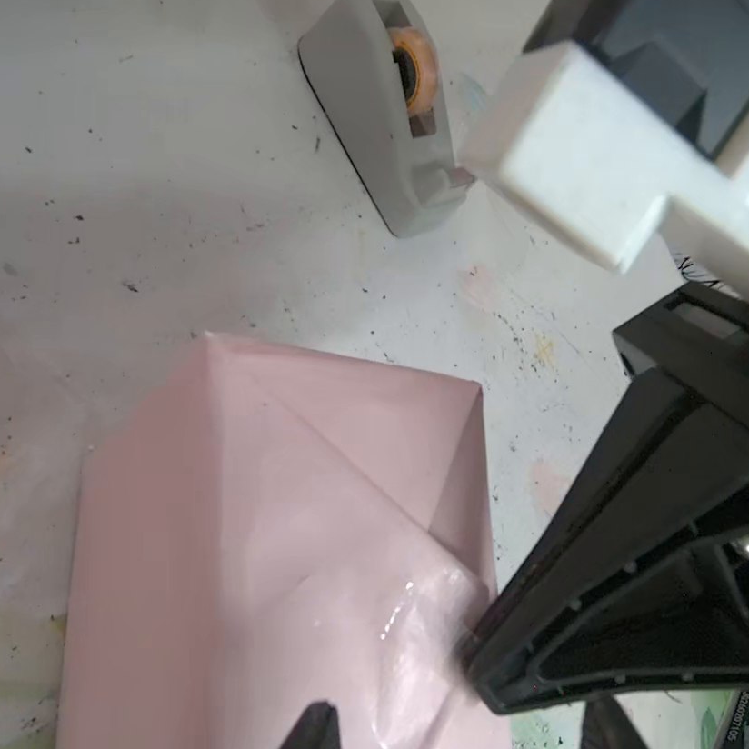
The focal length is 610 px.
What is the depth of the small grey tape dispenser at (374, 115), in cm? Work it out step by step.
Physical size: about 6.5 cm
Edge pixels: (337, 136), (441, 80)
Apparent size = sqrt((441 - 337)^2 + (136 - 80)^2) = 118 px
Distance from the camera = focal length * physical size / apparent size = 610 * 6.5 / 118 = 33.6 cm
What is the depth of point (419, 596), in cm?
14.1
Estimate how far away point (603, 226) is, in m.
0.096
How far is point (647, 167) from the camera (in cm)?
9.4
